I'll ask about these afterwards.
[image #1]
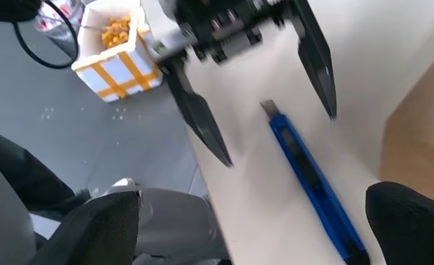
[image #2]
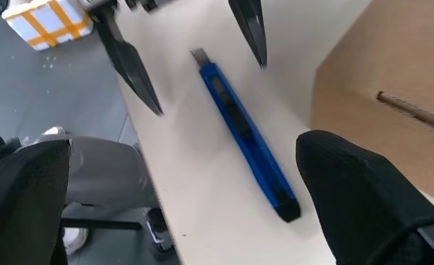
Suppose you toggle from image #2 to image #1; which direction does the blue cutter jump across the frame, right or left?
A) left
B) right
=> B)
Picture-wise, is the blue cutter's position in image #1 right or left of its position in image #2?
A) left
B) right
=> B)
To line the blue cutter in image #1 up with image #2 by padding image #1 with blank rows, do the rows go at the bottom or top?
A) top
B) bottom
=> B)
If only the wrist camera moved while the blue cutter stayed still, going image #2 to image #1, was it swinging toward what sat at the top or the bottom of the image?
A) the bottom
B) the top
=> B)
